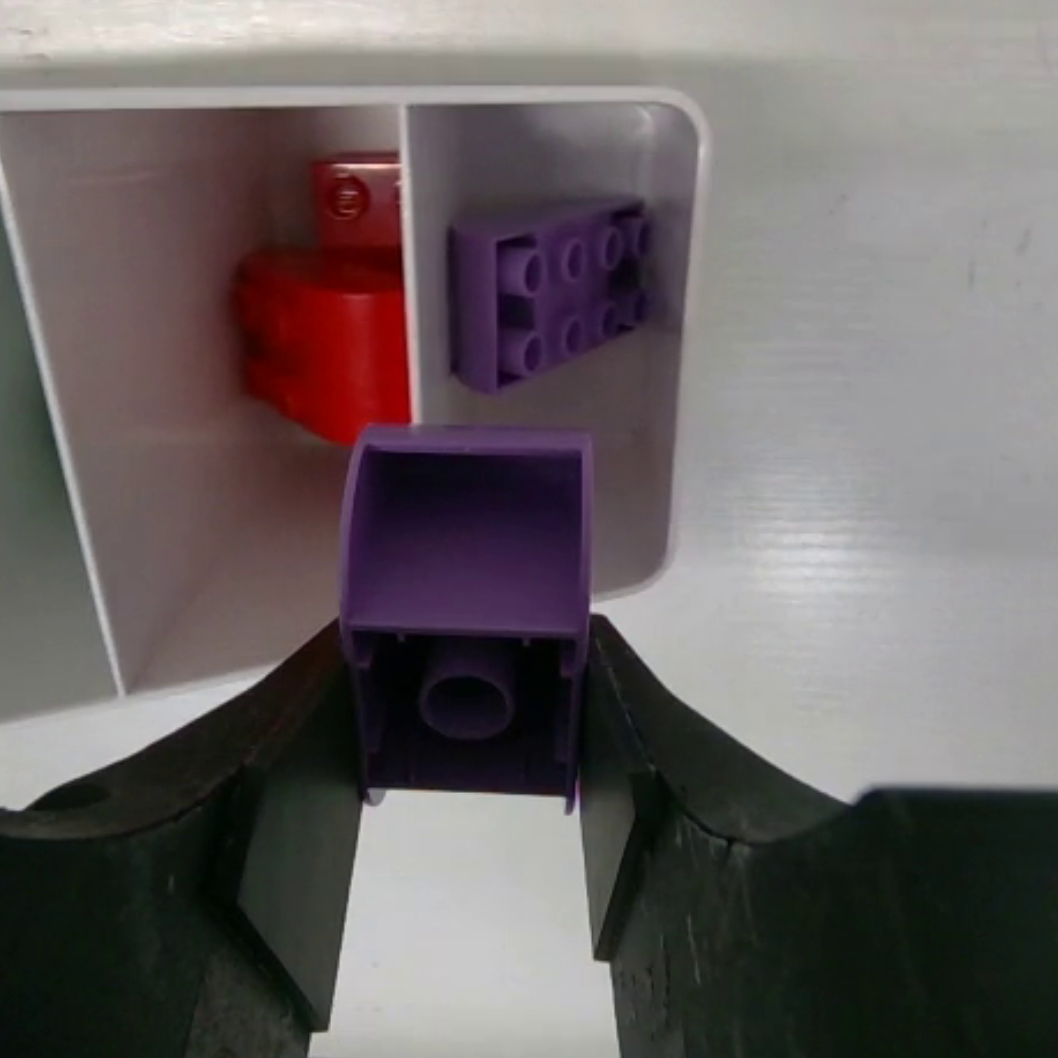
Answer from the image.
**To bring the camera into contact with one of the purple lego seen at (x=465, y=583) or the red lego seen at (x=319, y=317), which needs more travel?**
The red lego

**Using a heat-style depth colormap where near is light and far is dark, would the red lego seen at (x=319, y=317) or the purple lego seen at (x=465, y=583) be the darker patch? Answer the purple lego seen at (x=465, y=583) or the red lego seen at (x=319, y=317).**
The red lego

